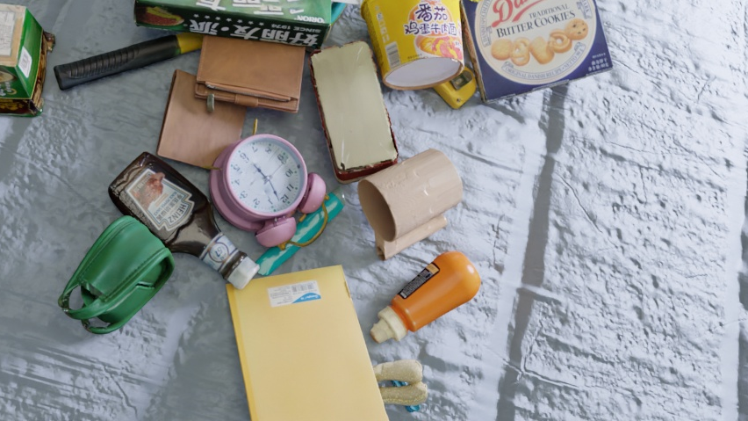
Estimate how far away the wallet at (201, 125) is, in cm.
100.2
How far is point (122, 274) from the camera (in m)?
0.835
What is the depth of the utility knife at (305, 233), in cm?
99.9
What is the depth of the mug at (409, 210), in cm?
99.8
